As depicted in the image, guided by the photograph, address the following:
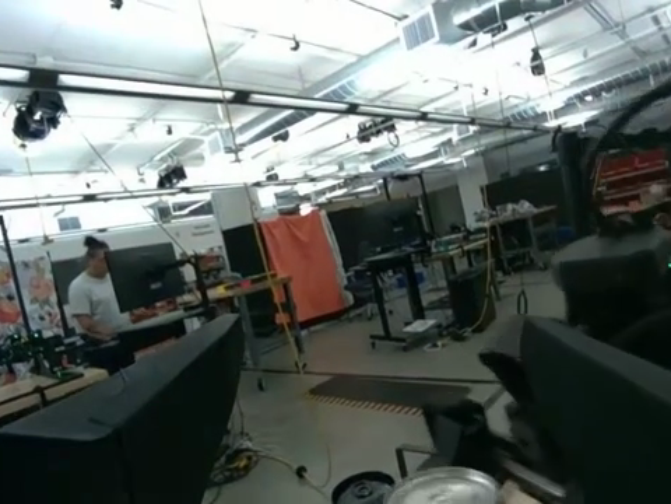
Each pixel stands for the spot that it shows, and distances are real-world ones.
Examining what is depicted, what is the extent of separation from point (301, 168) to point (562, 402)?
585.3 cm

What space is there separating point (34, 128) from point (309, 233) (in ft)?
9.725

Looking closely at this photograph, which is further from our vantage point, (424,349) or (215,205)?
(215,205)

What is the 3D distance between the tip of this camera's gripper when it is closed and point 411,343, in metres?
4.776

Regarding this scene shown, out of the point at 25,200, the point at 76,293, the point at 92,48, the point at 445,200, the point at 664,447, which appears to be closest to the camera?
the point at 664,447

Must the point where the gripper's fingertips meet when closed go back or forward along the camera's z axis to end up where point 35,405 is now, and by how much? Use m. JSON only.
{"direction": "forward", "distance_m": 2.211}

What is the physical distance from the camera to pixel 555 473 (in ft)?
0.777

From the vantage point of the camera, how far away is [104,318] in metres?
2.982

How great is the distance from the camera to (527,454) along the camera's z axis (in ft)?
0.839

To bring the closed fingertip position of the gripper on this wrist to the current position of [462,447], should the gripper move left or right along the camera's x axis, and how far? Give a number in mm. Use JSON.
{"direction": "right", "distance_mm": 66}

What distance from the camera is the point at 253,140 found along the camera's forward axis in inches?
220.12

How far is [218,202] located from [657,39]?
5347 millimetres

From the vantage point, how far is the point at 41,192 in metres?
4.872

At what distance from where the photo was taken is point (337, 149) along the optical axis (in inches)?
227.03

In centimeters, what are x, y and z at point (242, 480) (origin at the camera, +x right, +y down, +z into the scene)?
(-55.1, 135.7, 267.0)

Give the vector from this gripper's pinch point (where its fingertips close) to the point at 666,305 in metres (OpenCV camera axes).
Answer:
(0.171, 0.010, 0.135)

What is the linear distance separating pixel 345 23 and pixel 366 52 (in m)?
0.561

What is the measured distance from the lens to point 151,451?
0.215 ft

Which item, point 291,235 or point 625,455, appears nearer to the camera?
point 625,455

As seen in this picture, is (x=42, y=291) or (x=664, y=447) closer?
(x=664, y=447)

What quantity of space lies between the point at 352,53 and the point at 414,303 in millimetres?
2727

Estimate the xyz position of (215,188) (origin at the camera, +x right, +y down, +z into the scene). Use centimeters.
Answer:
(-143.9, -76.6, 548.8)

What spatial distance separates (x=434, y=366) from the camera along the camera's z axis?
3878mm

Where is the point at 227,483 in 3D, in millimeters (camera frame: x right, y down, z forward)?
(-644, 1376, 2674)

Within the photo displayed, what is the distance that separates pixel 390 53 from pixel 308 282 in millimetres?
2676

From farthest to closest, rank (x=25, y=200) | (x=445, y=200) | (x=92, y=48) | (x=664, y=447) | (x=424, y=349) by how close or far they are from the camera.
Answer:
(x=445, y=200)
(x=25, y=200)
(x=424, y=349)
(x=92, y=48)
(x=664, y=447)

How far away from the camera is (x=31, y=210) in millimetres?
4814
